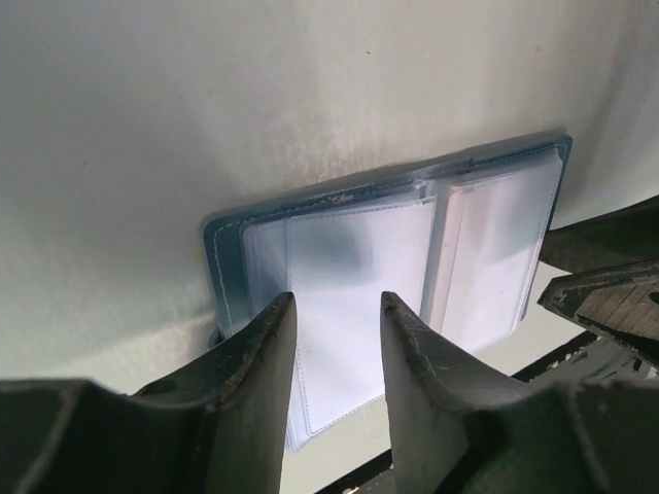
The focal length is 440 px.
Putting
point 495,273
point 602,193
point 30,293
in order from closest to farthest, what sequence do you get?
point 30,293 < point 495,273 < point 602,193

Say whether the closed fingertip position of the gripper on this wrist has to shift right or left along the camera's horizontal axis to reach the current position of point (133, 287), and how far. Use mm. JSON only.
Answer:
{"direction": "left", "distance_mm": 59}

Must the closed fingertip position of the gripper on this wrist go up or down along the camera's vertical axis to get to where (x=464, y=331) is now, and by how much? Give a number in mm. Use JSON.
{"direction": "down", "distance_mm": 20}

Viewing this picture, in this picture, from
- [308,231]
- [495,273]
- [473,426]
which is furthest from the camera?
[495,273]

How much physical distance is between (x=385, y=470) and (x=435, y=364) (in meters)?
0.21

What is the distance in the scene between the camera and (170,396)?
0.224 ft

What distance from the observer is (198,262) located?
135 mm

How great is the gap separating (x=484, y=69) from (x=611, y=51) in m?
0.07

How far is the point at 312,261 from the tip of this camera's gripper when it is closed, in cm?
1.6

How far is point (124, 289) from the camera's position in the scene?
5.05 inches

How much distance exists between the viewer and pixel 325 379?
0.563 ft

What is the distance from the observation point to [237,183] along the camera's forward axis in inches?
5.08

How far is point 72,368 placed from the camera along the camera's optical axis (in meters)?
0.13

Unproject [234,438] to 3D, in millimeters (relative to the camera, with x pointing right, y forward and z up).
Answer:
(-13, 63, -27)

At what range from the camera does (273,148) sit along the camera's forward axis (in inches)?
5.09

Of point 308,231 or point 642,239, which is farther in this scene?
point 642,239

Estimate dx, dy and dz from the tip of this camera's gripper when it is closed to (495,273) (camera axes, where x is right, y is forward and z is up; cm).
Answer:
(7.0, 4.1, 0.7)

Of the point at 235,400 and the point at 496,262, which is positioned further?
the point at 496,262

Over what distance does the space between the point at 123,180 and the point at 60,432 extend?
0.09 meters

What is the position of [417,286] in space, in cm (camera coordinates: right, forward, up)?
(3.5, 17.4, -1.6)

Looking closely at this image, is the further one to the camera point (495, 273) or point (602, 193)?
point (602, 193)

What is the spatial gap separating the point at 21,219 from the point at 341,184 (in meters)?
0.09

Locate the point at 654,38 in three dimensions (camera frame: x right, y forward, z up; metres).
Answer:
(0.141, 0.186, 0.090)

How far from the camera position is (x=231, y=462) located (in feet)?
0.20

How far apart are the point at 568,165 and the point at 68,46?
19.7 cm

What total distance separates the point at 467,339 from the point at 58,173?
0.17m

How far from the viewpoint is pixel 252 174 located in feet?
0.43
